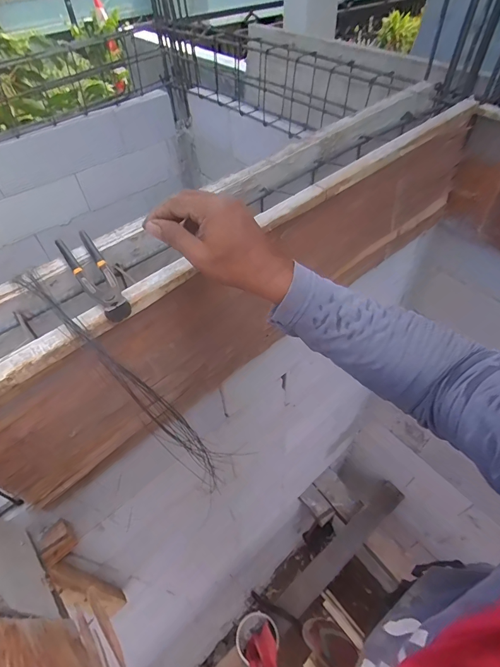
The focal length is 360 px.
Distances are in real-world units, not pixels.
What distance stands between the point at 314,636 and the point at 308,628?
0.03 meters

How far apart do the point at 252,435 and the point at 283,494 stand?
414 millimetres

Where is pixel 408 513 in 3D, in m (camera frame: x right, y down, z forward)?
(0.947, 1.075, 2.173)

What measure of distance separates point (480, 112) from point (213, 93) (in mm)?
1247

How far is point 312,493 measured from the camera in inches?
88.92

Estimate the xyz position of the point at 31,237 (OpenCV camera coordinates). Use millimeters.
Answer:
(-1097, -480, 1826)

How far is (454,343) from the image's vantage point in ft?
1.21

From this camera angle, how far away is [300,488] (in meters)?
2.15

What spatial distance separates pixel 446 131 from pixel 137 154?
5.396 ft

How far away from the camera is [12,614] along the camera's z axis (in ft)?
1.27

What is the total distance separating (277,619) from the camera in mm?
1776

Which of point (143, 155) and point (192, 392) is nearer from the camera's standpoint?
point (192, 392)

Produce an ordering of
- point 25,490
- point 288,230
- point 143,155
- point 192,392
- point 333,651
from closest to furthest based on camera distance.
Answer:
1. point 25,490
2. point 192,392
3. point 288,230
4. point 333,651
5. point 143,155

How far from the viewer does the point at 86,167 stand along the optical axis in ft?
5.96

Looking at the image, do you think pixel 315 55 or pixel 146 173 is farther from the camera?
pixel 146 173

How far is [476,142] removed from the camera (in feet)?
2.71

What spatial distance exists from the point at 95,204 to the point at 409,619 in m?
2.12

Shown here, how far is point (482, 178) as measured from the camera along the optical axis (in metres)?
0.89

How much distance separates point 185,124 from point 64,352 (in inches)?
77.08

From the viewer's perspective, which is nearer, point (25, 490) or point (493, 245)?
point (25, 490)

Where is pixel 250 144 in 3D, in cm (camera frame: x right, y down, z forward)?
(0.1, -84.3, 163.0)

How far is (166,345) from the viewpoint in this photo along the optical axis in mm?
558

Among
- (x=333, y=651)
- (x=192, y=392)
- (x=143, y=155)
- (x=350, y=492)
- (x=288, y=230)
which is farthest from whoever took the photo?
(x=350, y=492)
